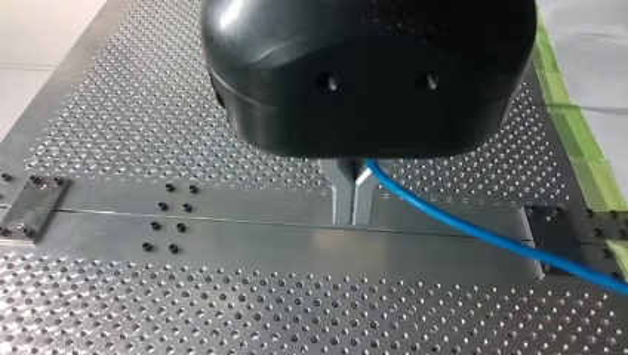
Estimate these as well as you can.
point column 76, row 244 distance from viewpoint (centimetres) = 52
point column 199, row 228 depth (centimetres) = 54
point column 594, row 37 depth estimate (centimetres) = 84
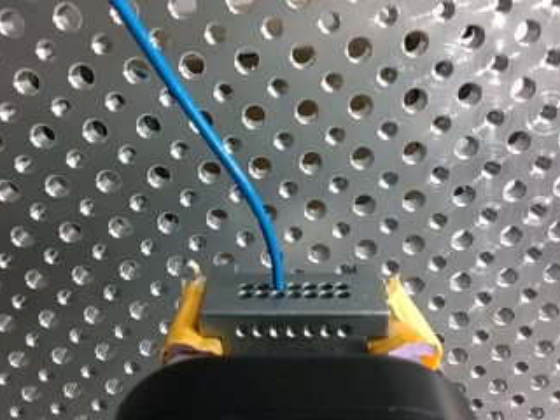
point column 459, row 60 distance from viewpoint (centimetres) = 19
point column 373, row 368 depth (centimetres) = 8
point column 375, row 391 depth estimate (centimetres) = 8
